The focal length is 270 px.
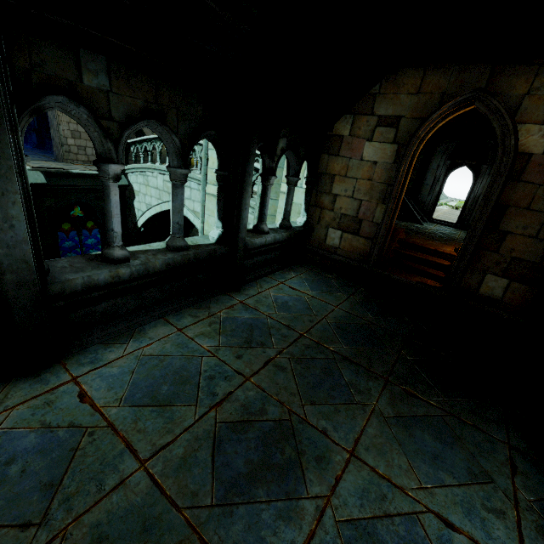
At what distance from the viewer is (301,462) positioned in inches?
100

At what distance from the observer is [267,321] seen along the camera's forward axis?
4.64 metres

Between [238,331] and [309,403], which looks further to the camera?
[238,331]

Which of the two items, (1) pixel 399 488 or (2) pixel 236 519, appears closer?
(2) pixel 236 519

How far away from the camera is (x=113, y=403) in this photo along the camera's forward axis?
9.25 feet

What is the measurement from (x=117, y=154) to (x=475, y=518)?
16.6ft

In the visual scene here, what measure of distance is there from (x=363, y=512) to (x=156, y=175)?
509 inches

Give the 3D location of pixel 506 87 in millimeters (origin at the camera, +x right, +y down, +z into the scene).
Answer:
(4207, -3306, 4887)

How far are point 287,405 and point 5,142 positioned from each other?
3.64m

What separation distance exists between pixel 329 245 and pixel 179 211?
15.0 ft

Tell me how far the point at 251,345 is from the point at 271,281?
234cm

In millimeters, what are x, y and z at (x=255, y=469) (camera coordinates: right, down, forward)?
(-148, 1768, 2434)

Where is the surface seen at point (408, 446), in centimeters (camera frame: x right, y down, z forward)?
(144, 184, 287)

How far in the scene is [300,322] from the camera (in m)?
4.78

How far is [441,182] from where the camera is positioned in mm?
11703

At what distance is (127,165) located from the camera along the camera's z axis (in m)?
13.5

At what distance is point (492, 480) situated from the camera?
8.75ft

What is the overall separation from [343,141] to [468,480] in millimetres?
6675

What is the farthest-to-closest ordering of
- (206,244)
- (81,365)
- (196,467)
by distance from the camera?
1. (206,244)
2. (81,365)
3. (196,467)

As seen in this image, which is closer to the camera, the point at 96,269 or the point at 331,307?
the point at 96,269

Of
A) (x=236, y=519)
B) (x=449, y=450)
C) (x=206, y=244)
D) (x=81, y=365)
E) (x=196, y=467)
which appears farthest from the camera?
(x=206, y=244)

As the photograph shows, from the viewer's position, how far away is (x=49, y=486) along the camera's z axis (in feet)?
6.88

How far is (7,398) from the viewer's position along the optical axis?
2.70m
